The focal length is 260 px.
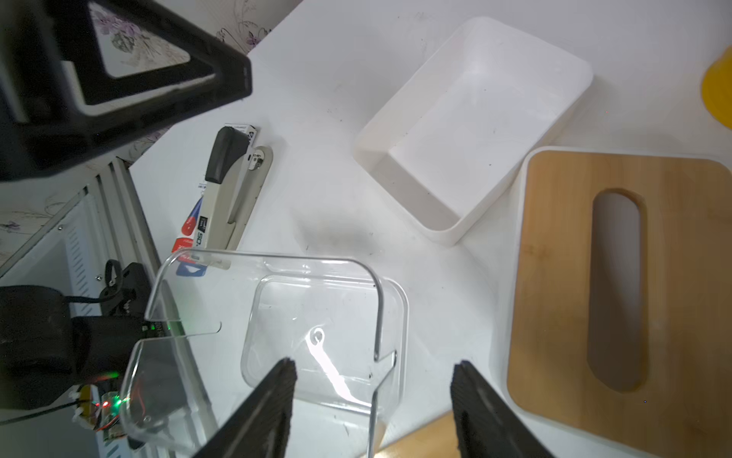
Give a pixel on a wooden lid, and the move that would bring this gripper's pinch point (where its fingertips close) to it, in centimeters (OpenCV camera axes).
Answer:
[618, 292], offset (15.3, -1.3, 6.2)

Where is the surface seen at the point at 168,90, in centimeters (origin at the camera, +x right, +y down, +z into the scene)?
(-7.5, -4.8, 9.7)

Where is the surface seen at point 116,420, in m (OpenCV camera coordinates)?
(-0.278, 0.198, 0.282)

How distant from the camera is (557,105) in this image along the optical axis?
10.18 inches

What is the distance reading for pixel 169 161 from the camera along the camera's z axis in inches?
16.11

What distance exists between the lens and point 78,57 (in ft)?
0.26

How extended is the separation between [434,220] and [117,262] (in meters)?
0.42

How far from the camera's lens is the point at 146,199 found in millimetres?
399

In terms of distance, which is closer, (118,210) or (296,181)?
(296,181)

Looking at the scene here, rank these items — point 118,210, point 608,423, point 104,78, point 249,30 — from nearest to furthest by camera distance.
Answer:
point 104,78, point 608,423, point 118,210, point 249,30

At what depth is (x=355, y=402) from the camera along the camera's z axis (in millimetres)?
235

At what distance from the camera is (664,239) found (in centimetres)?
16.0

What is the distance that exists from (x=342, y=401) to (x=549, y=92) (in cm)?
35.3

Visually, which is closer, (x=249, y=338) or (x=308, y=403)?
(x=308, y=403)

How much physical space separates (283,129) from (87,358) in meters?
0.31

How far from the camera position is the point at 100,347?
0.862 ft

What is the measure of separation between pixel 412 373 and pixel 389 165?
0.649ft

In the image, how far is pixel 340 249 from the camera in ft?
0.92
